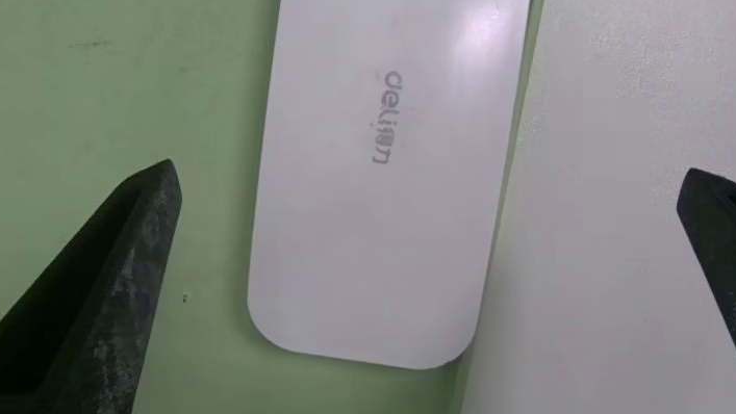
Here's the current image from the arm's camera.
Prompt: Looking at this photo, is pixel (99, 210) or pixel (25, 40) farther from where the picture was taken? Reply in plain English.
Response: Ranking pixel (99, 210) and pixel (25, 40) by depth, the farther comes out as pixel (25, 40).

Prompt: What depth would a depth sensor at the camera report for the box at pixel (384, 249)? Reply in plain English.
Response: Measured from the camera, the box at pixel (384, 249) is 16.9 centimetres away.

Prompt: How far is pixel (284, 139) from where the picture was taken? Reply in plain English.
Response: Looking through the camera, pixel (284, 139) is about 16.6 centimetres away.

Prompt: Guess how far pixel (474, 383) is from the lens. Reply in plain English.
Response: The distance from the camera to pixel (474, 383) is 20.4 centimetres.

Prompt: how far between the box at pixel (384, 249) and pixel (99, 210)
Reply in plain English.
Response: Measured point to point, the box at pixel (384, 249) and pixel (99, 210) are 8.0 centimetres apart.

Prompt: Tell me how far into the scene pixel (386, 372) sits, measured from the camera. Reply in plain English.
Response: Pixel (386, 372) has a depth from the camera of 20.3 centimetres.

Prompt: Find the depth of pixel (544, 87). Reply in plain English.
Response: The depth of pixel (544, 87) is 19.4 centimetres.

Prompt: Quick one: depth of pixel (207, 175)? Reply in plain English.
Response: The distance from the camera to pixel (207, 175) is 19.8 centimetres.

